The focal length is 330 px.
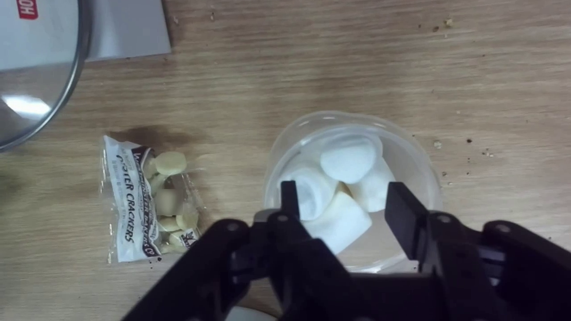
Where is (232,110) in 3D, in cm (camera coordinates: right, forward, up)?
(-3.7, 22.4, 3.5)

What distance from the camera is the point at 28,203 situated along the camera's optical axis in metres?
0.262

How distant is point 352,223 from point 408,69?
103 millimetres

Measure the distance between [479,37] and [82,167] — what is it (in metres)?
0.286

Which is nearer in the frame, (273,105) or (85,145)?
(273,105)

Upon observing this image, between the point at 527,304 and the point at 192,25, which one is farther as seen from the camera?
the point at 192,25

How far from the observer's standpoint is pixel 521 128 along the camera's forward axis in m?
0.211

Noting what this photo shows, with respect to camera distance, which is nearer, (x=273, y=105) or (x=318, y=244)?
(x=318, y=244)

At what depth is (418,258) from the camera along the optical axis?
136 mm

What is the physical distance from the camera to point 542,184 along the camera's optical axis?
8.77 inches

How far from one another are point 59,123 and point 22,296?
175mm

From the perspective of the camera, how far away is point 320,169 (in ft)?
0.574

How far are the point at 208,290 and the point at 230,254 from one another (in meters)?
0.017

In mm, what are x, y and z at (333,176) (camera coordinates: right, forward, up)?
(25, 173, -8)

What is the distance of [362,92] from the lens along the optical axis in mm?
212

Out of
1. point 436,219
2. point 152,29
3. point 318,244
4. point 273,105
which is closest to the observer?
point 318,244

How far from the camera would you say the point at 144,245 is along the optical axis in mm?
235

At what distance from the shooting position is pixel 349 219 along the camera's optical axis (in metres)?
0.182

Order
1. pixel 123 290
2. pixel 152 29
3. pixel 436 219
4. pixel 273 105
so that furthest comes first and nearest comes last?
pixel 123 290, pixel 273 105, pixel 152 29, pixel 436 219

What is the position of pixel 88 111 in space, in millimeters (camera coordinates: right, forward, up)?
(-140, 234, 36)

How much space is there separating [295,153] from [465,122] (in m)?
0.120

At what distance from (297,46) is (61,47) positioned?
0.126m

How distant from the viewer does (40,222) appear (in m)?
0.267
